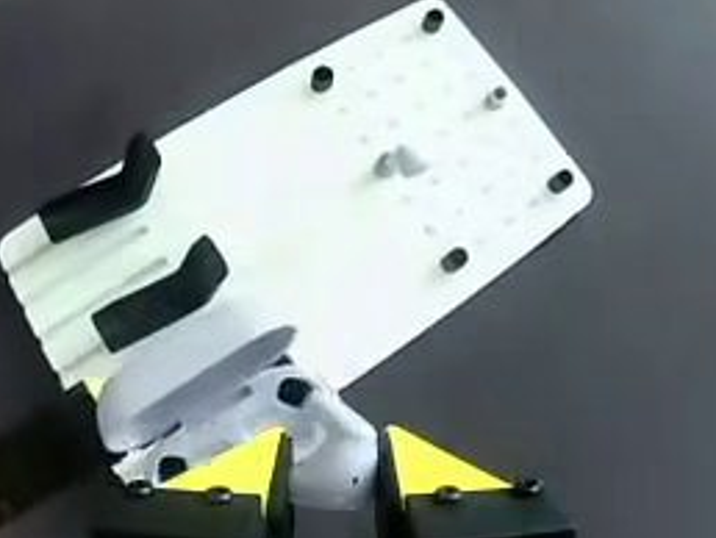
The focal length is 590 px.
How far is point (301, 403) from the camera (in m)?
0.12
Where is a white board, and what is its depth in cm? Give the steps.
Position in the image: (337, 245)
Opposite edges: (219, 107), (376, 365)
Size in pixels = sqrt((376 - 219)^2 + (365 - 107)^2) = 302 px
Actual size: about 15.9 cm
Distance = focal length * actual size / size in pixels = 590 * 15.9 / 302 = 31.1 cm
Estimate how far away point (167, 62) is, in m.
0.32
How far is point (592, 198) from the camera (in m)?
0.33
